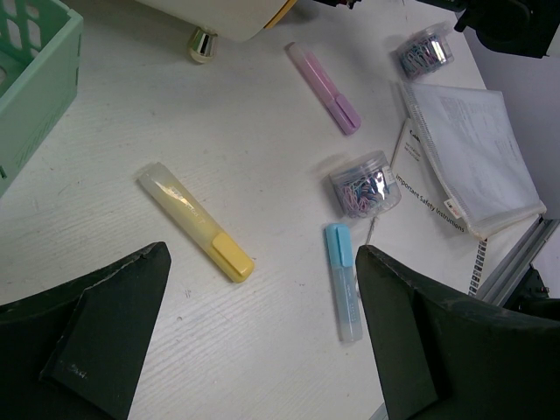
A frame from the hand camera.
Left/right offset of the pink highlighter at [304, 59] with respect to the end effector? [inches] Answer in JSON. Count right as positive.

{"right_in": 1.5}

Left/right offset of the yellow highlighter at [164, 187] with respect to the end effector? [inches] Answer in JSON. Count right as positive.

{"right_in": -3.2}

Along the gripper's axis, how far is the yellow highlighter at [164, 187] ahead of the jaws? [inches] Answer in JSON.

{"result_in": 4.0}

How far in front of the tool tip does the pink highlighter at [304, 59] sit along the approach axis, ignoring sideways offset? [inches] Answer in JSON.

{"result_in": 11.3}

